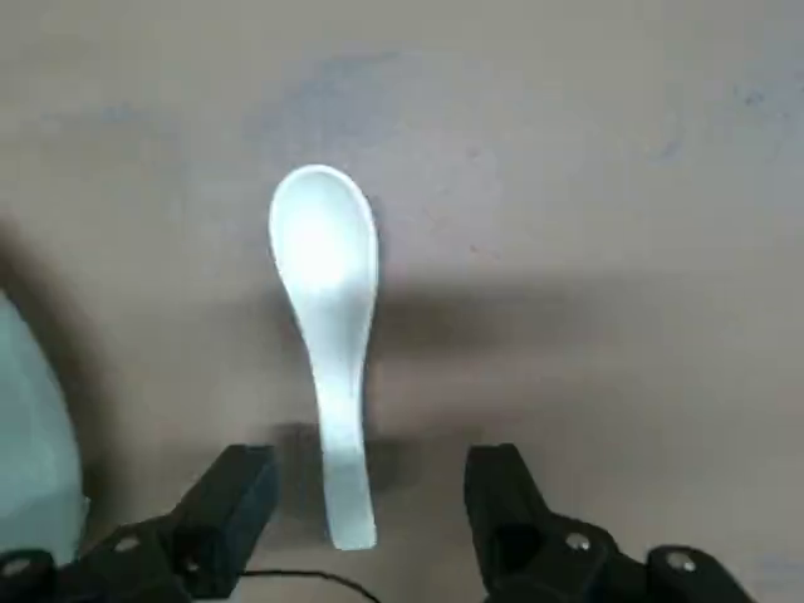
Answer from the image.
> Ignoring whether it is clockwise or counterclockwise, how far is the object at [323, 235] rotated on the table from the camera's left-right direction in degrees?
86
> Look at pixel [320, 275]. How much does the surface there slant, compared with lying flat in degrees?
2
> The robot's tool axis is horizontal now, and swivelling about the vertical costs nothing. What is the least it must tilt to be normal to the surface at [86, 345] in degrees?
90
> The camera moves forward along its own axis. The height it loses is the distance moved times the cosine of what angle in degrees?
6
